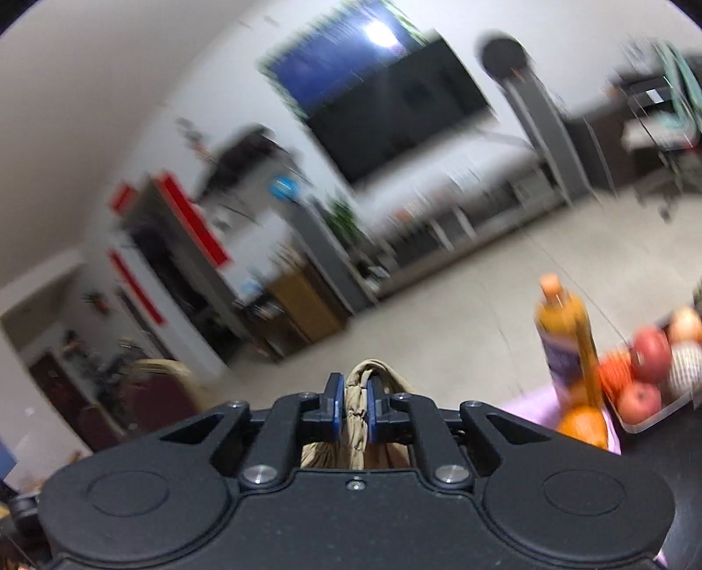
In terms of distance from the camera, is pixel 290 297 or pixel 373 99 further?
pixel 290 297

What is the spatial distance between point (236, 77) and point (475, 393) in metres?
2.688

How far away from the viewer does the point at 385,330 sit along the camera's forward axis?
208.8 cm

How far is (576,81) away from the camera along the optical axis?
5.009ft

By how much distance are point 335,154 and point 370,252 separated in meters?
0.769

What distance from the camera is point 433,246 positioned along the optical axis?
2254 mm

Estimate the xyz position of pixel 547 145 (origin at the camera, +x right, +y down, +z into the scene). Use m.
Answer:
(1.279, -1.068, 1.743)

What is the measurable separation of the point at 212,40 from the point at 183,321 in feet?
9.764

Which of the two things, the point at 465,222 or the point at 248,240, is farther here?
the point at 248,240

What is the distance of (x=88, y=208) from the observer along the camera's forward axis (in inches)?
106.51

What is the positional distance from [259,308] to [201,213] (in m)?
1.027

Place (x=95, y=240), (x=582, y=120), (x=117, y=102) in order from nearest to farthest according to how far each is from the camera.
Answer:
(x=582, y=120), (x=117, y=102), (x=95, y=240)

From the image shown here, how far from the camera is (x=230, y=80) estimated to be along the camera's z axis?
2.010 meters

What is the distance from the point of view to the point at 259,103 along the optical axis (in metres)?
2.081

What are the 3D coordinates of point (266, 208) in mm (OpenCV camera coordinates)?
(-728, -764, 2465)

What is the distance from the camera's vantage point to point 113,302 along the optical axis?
10.735 feet

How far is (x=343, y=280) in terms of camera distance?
2438 millimetres

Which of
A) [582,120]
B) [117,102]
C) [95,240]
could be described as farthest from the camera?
[95,240]

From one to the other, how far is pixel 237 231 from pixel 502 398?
2373 mm

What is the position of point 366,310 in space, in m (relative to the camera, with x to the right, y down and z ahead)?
(0.065, 0.048, 2.525)

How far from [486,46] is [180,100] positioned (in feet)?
8.124

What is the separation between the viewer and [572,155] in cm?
171.5
